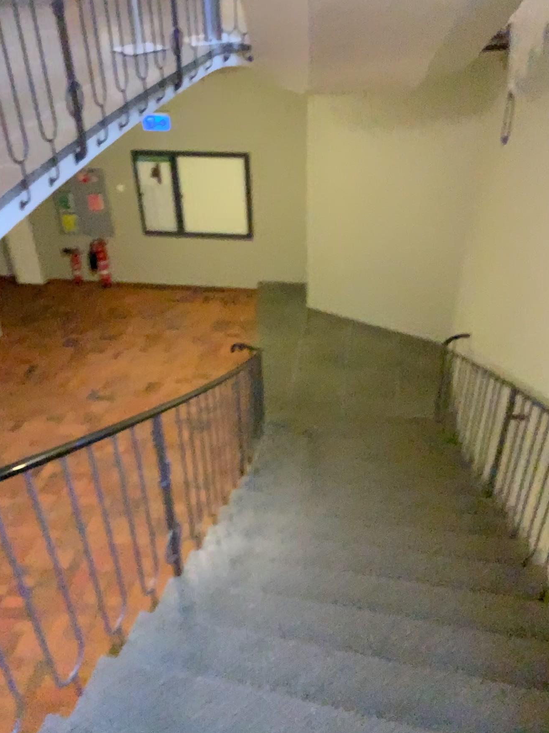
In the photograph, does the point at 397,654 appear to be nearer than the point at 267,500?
Yes

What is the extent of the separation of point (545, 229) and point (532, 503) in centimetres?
170

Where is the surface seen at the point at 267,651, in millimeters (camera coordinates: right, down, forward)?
(-23, 1007, 2380)

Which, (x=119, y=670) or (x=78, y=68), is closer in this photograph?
(x=119, y=670)

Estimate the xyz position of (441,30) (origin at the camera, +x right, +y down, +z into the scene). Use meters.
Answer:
(0.94, -1.89, 3.75)

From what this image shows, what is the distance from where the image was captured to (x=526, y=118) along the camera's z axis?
436 centimetres

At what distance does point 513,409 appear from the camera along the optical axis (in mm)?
3955

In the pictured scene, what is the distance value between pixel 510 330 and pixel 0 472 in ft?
11.8

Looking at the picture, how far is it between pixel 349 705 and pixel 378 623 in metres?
0.58

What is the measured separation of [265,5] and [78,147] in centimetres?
130

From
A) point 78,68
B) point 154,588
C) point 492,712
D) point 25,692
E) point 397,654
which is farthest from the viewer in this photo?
point 78,68

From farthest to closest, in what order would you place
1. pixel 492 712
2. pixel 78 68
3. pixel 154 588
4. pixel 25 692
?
1. pixel 78 68
2. pixel 154 588
3. pixel 492 712
4. pixel 25 692

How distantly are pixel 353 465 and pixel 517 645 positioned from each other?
2.38 meters

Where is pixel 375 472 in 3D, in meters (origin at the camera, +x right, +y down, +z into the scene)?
(0.71, 0.75, 4.77)

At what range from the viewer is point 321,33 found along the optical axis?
3.72 metres

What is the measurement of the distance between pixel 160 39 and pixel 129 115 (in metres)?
0.60

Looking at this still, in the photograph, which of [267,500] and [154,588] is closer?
[154,588]

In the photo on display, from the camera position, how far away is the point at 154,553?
262cm

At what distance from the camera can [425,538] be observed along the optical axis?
3.62 m

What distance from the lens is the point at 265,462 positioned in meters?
4.82

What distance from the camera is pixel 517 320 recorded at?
14.3 feet

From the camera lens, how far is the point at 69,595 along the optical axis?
2.01 m

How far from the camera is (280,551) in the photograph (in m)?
3.29
